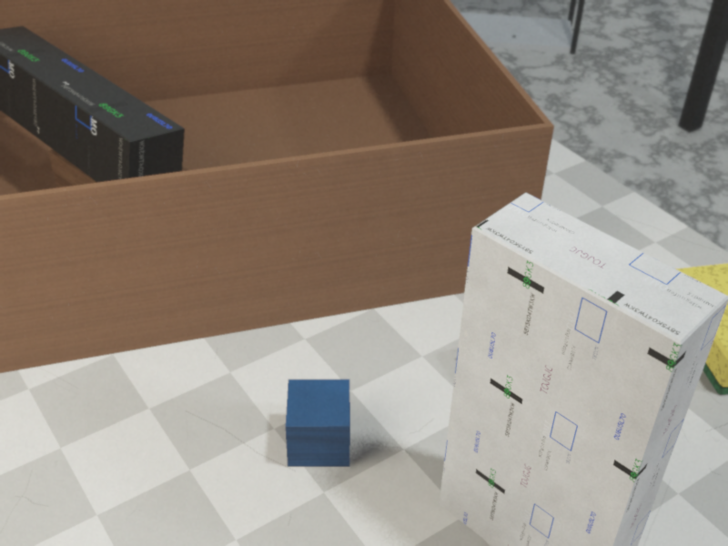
> Determine whether point (490, 291) is positioned farther from the camera than point (227, 160). Yes or no?
no
> From this vantage point, how far off is the box located at (84, 112)? (Unit: centimeters) Tell me briefly.
57.6 cm from the camera.
> Camera distance of the block located at (318, 422)? (Unit: centimeters) Tell me briefly.
Roughly 47.2 cm.
> Point (644, 271): more than 50 cm from the lens or not? Yes or no?
no
> Range to point (137, 237)? (Unit: centimeters) Tell me briefly.
Looks like 50.5 cm.
